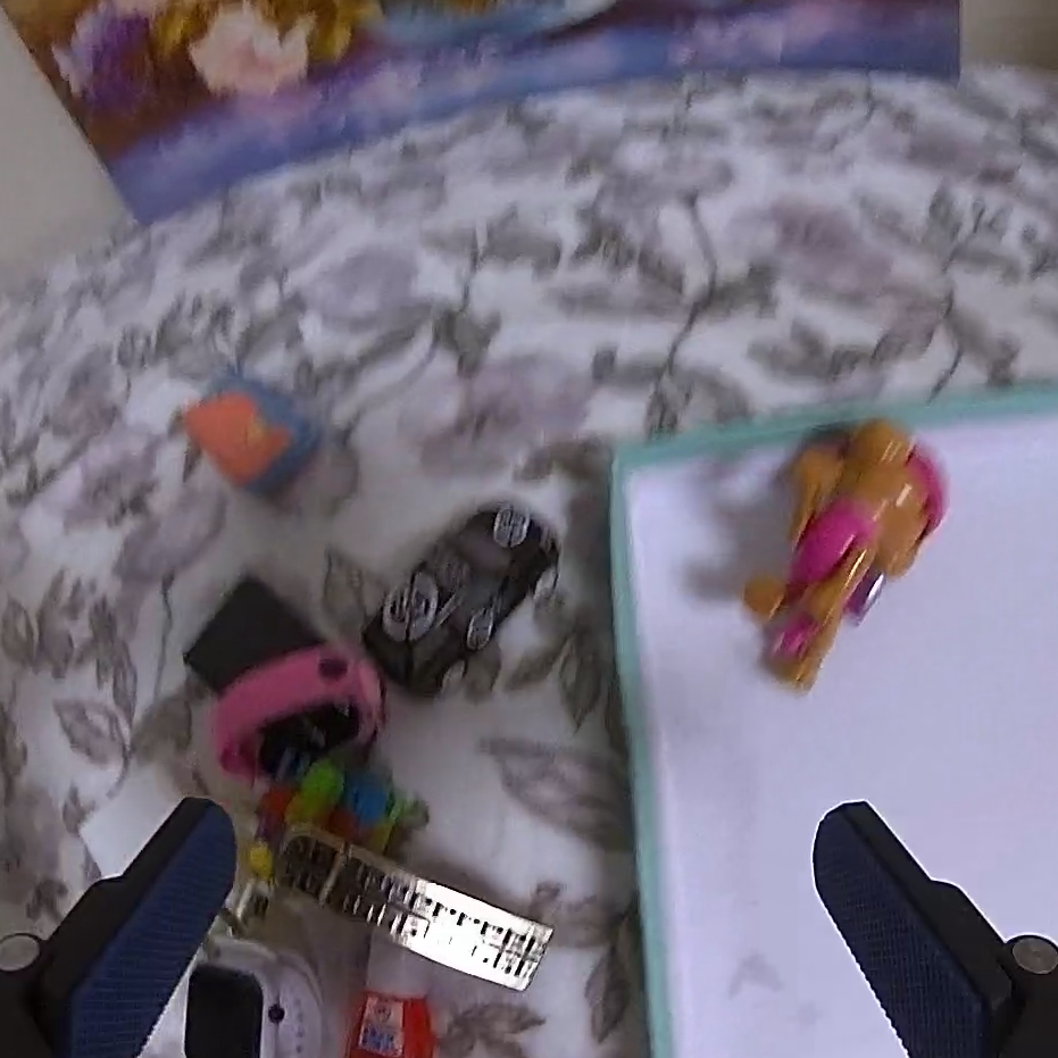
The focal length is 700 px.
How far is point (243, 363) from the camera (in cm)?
31.8
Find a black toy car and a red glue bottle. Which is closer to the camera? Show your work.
Black toy car: at (496, 560), depth ≈ 22.2 cm
Red glue bottle: at (389, 1038), depth ≈ 17.6 cm
Depths: 17.6 < 22.2
Answer: red glue bottle
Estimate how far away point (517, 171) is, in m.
0.33
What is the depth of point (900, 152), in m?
0.27
